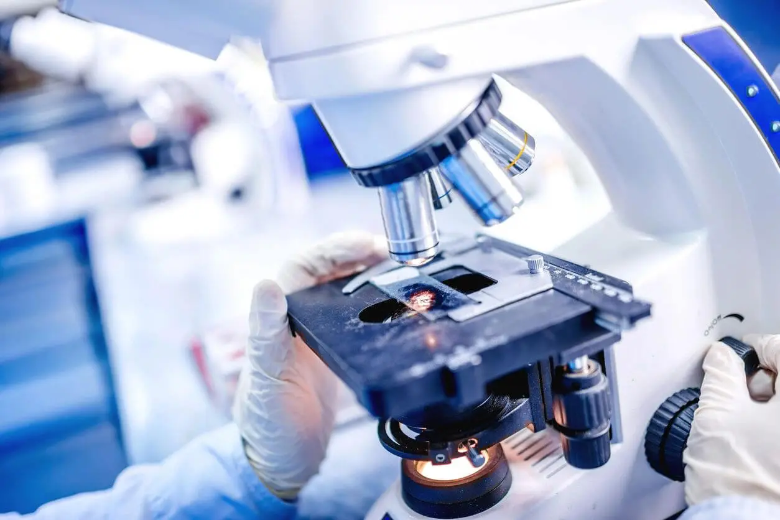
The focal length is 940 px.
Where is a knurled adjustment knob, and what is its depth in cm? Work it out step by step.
Position in the image: (583, 415)
Opposite edges: (578, 371), (588, 468)
Span in the image = √((588 − 578)² + (468 − 371)²) = 98 px
Physical span ≈ 4.1 cm
Distance from the camera = focal length × physical span / span in the image = 940 × 4.1 / 98 = 39.3 cm
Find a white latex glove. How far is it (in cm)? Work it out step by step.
Position in the image: (292, 369)
Opposite edges: (269, 488), (329, 237)
Span in the image = √((329 − 269)² + (488 − 237)²) = 258 px
Physical span ≈ 14.3 cm
Distance from the camera = focal length × physical span / span in the image = 940 × 14.3 / 258 = 52.1 cm
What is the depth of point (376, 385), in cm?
35.1
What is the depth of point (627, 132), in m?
0.43
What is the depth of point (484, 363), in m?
0.37
